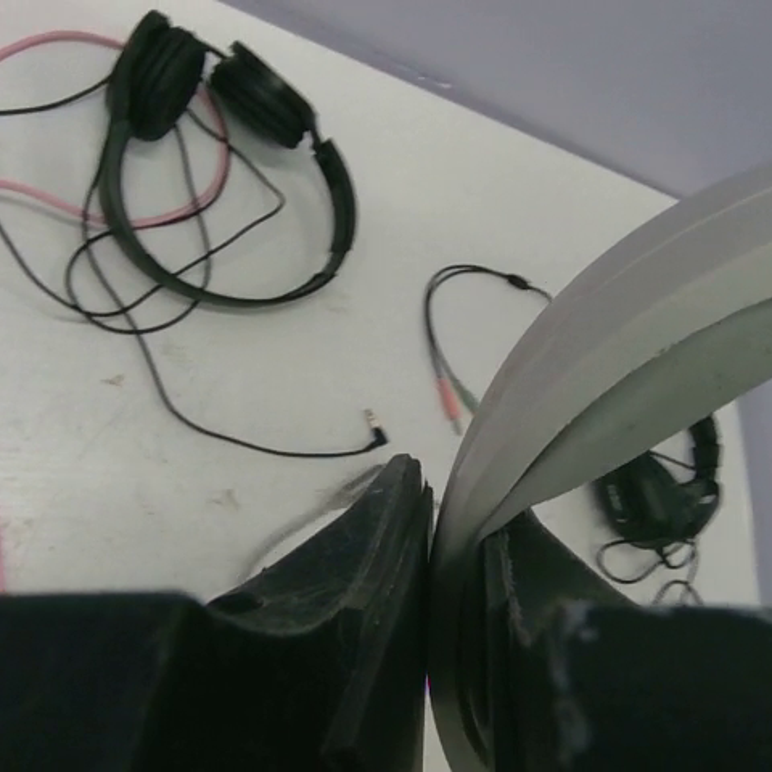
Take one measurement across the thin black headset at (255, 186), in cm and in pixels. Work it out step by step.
True size ≈ 16.1 cm
Opposite edges: (108, 130), (355, 224)
Size in the image = √((355 - 108)² + (224 - 130)²) = 264 px
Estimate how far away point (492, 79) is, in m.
0.59
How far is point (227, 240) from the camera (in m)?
0.42
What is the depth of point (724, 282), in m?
0.08
